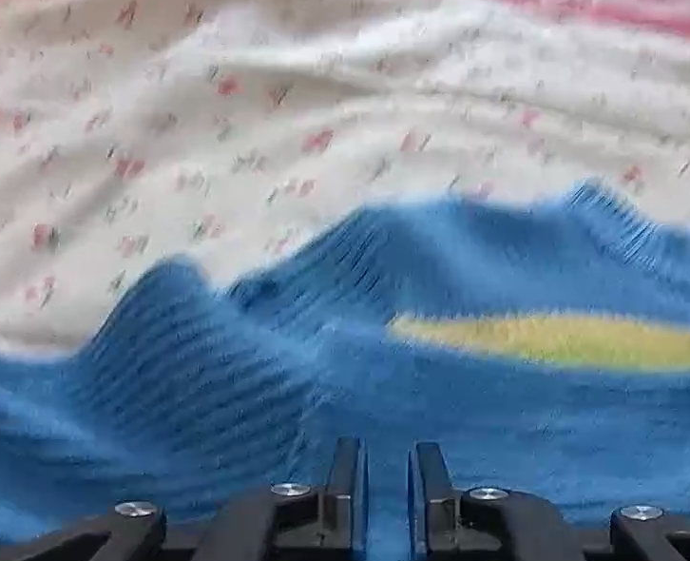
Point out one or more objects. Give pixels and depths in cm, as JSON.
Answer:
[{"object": "blue sweater", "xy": [477, 394], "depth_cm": 18.8}]

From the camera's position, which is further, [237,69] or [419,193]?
[237,69]

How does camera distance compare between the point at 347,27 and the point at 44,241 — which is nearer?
the point at 44,241

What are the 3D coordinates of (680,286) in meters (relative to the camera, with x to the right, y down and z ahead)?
(0.127, 0.002, 0.248)

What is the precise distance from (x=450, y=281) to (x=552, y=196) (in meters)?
0.102

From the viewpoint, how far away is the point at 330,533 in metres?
0.100

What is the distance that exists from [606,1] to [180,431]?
52.7 cm

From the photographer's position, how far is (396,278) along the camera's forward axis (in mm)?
239

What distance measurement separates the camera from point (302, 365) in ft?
0.631

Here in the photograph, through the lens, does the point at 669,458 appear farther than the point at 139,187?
No

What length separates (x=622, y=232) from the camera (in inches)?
10.64

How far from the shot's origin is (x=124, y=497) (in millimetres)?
167

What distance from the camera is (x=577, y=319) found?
0.755 feet

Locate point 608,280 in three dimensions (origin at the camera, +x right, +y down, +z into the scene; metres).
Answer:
(0.096, 0.000, 0.247)

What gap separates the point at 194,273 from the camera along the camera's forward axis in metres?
0.203

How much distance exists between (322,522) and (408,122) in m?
0.274

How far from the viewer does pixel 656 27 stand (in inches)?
19.79

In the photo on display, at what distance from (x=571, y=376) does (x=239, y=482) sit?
0.324ft
